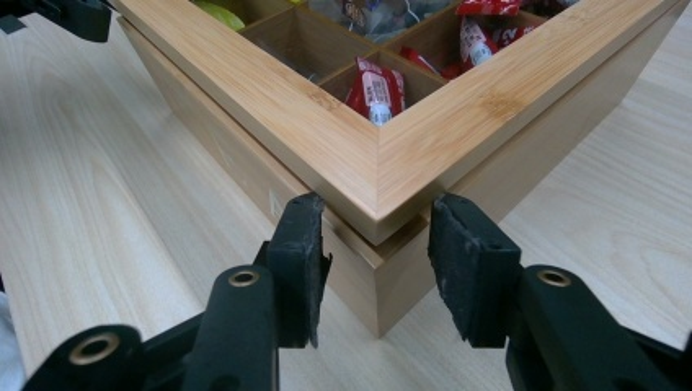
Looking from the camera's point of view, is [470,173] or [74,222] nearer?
[470,173]

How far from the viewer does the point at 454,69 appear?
8.08 inches

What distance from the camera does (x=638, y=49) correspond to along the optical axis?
0.175 metres

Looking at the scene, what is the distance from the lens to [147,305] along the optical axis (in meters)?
0.180

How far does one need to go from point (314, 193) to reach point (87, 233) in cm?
18.7

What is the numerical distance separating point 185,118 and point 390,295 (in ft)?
0.624

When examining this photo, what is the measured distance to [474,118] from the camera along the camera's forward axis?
97 millimetres

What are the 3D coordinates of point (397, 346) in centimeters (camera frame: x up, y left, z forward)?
(-6.7, -2.3, 15.7)

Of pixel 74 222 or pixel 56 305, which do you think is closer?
pixel 56 305

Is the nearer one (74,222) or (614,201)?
(614,201)

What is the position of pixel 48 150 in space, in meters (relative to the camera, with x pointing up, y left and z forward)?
(0.033, 0.220, 0.260)

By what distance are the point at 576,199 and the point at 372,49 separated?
0.139m

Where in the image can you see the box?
[245,163]

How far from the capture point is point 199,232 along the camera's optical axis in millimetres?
205

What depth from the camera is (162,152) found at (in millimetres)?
248

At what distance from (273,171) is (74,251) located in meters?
0.165

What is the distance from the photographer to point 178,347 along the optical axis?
6.2cm

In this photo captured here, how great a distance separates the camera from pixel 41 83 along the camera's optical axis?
1.038ft
